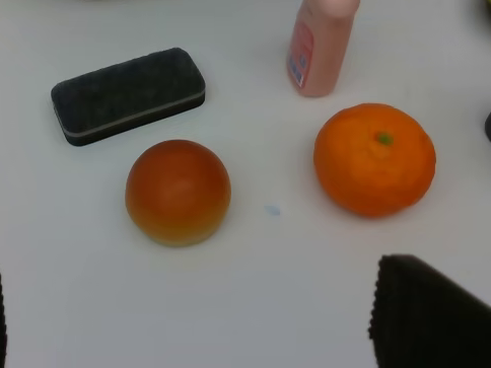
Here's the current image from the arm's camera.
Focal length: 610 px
In order to align with the fruit at (374, 159), should the arm translate left or right? Return JSON.
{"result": "right"}

Please estimate how far the fruit at (374, 159) lies ahead of the gripper tips along its pointing axis. In millimetres, please. Return JSON.
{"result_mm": 213}

